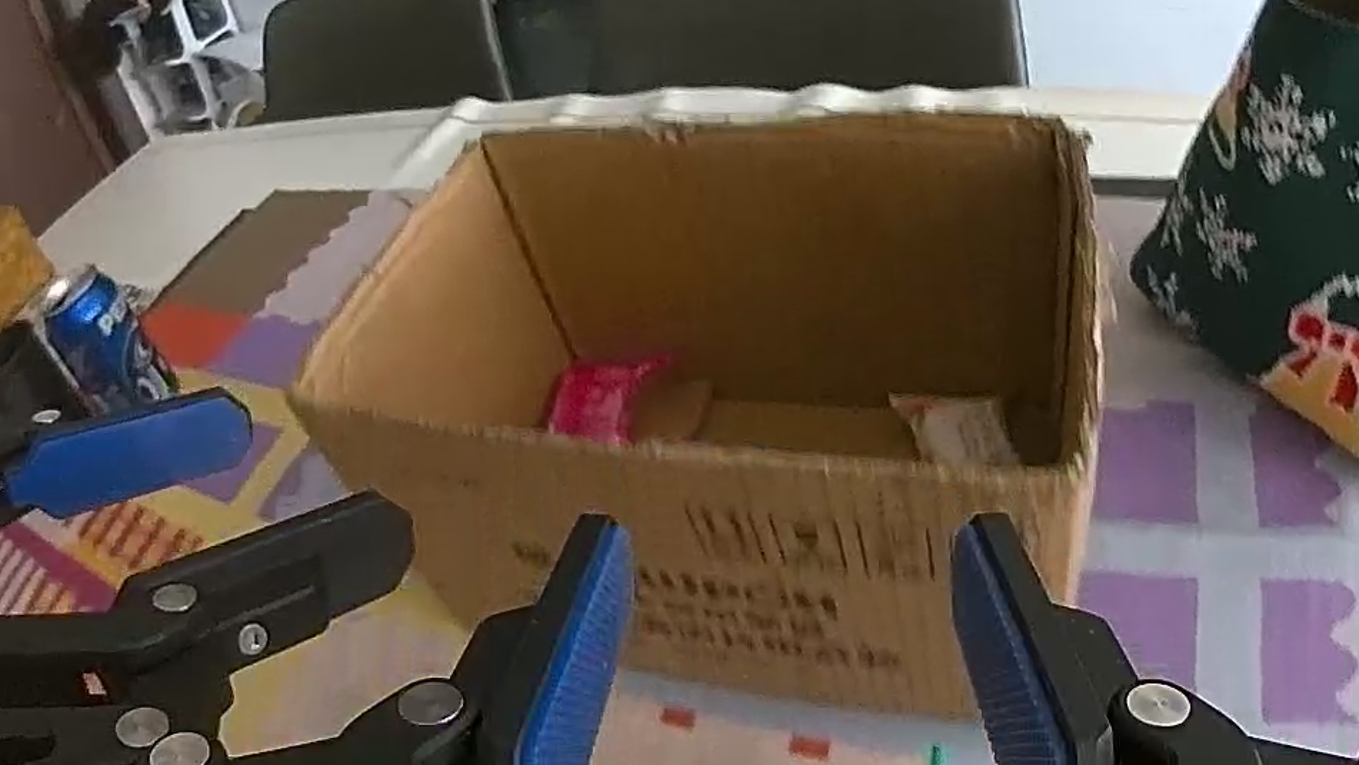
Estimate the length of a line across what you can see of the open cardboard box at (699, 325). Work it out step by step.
True size: about 19.7 cm
Edge pixels: (680, 680), (710, 120)
Size in the image = sqrt((710 - 680)^2 + (680 - 120)^2) = 561 px
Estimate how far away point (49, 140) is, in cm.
168.8
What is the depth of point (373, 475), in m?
0.244
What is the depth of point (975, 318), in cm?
33.1
